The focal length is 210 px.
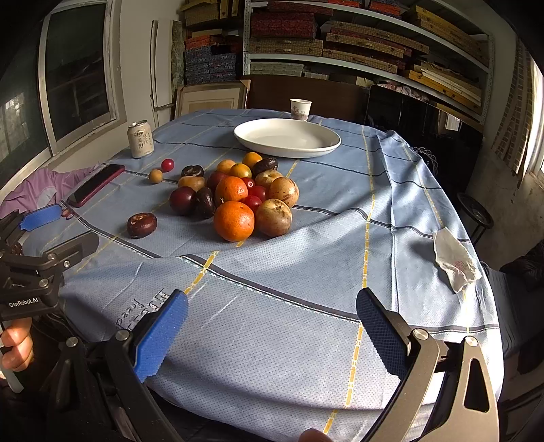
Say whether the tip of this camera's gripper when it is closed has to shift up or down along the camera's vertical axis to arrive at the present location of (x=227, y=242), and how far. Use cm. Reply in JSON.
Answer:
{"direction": "up", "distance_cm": 2.4}

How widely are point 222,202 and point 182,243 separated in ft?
0.25

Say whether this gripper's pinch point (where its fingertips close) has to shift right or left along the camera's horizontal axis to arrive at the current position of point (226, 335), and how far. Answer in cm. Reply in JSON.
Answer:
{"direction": "left", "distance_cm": 3.9}

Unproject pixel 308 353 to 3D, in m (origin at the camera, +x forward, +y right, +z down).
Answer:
(0.146, 0.028, 0.097)

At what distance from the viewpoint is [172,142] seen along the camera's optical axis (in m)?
0.50

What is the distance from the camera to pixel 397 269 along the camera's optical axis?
0.22 metres

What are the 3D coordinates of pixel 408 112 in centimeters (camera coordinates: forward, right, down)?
(101.1, 89.6, -79.1)

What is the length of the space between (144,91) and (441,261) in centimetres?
188.5

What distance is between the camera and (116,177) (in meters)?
0.37

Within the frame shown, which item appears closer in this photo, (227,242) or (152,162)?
(227,242)

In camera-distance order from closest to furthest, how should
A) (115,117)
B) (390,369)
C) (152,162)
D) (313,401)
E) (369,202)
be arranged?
(390,369) < (313,401) < (369,202) < (152,162) < (115,117)

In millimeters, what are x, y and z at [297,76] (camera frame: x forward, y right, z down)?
(1188, 170, -1105)

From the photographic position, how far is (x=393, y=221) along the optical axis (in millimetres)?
288

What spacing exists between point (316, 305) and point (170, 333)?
136 mm

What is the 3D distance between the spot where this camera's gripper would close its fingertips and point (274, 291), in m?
0.07

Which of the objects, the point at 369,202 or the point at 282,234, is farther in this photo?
the point at 369,202

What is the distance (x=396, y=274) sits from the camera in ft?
0.71

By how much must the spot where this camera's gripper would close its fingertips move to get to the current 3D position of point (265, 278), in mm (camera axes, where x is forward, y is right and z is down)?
(72, -9, 9)

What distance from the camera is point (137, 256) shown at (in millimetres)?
198

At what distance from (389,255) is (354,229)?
61mm

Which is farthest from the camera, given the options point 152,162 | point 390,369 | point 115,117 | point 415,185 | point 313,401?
point 115,117

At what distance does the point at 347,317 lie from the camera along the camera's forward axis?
6.90 inches

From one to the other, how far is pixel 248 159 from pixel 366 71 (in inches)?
53.92

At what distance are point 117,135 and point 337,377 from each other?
5.517 ft

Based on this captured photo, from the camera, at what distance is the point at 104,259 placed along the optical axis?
188 millimetres

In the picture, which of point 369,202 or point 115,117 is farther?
point 115,117

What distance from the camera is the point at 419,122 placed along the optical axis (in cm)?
102.0
